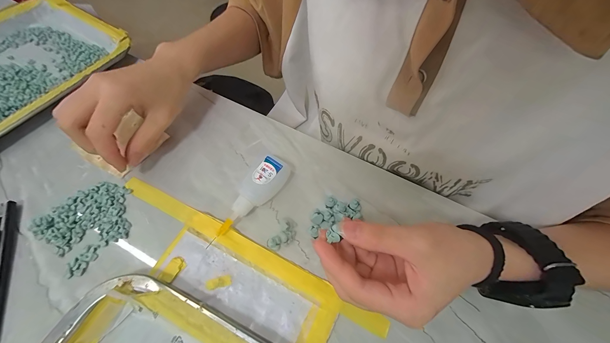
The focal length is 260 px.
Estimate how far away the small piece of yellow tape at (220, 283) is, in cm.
21.4
